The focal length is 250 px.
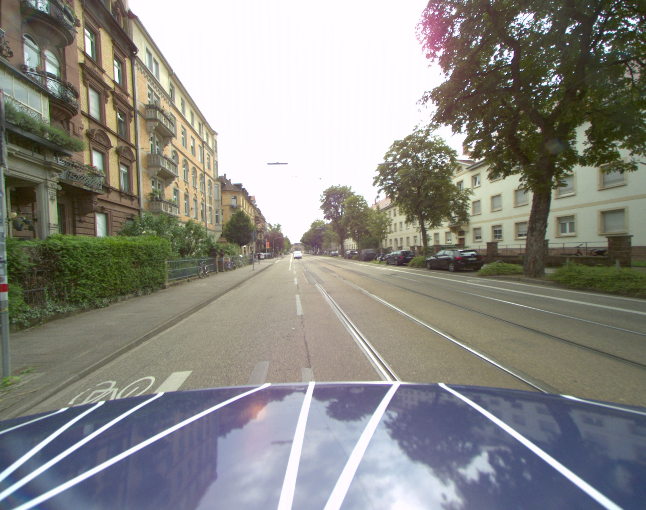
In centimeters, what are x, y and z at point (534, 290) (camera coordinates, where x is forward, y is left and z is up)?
(938, -758, -129)

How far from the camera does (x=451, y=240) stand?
33453 mm

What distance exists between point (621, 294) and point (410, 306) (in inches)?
246

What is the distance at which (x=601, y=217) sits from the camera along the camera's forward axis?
17.7m

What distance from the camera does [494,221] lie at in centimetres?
2649

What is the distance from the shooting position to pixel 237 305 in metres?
8.23

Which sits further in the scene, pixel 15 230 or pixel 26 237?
pixel 26 237

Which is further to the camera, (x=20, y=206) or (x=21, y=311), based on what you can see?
(x=20, y=206)

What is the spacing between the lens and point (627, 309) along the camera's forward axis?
6.53 metres

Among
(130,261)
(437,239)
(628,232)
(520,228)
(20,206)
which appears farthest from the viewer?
(437,239)

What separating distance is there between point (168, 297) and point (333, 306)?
6.37m

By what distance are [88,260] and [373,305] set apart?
312 inches

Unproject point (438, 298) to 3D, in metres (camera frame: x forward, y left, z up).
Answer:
(8.15, -3.64, -1.40)

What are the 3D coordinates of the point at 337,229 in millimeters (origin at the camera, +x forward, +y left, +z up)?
(53247, -3001, 5431)

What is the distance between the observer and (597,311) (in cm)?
626

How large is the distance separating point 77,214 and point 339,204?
40.4 meters

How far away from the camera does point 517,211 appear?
78.3 ft

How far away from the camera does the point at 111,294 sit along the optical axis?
7.36 m

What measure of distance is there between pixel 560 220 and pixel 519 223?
355 centimetres

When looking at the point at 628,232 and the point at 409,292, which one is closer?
the point at 409,292

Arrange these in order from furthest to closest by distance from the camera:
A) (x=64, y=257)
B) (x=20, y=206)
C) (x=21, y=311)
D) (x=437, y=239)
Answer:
(x=437, y=239)
(x=20, y=206)
(x=64, y=257)
(x=21, y=311)

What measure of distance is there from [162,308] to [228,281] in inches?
274

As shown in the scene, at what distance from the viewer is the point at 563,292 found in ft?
29.6
